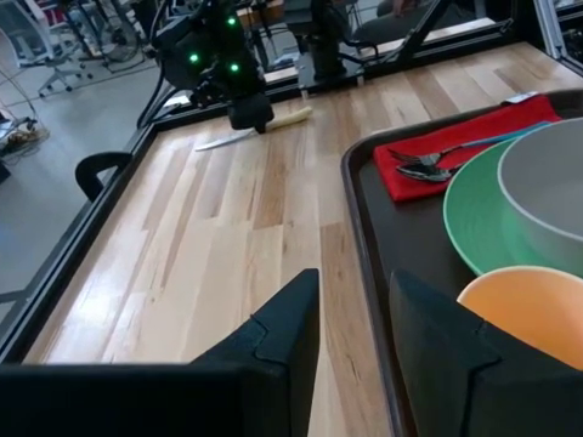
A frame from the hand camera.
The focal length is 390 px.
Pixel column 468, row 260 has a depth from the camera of 31.0 cm.
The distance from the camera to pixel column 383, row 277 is 36.7 cm.
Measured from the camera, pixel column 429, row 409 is 7.5 cm away.
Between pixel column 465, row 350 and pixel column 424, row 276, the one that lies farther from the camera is pixel column 424, row 276.
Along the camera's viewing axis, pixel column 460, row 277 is 34.2 cm out.
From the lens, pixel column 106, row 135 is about 347.6 cm away.
